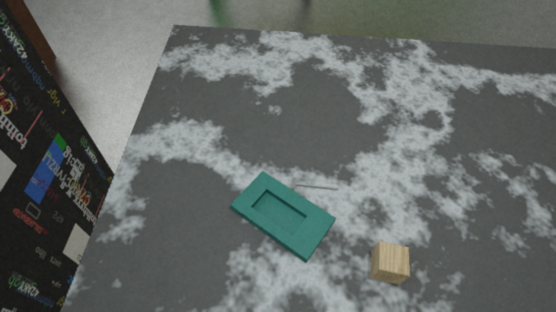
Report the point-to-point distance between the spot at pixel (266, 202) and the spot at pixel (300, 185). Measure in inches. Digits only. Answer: 1.9
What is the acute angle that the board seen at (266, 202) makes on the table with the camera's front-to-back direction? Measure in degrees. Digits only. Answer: 58
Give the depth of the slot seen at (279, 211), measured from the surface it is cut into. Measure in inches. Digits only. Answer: 0.3
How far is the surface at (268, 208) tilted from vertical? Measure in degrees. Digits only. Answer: 90
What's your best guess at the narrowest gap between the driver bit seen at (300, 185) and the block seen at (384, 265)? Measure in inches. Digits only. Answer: 3.2
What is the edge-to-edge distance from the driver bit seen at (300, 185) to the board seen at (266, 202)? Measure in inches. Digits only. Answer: 0.5
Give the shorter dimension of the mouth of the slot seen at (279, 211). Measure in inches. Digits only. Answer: 1.2
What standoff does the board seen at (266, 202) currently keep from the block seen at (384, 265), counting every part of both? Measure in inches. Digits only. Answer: 2.0
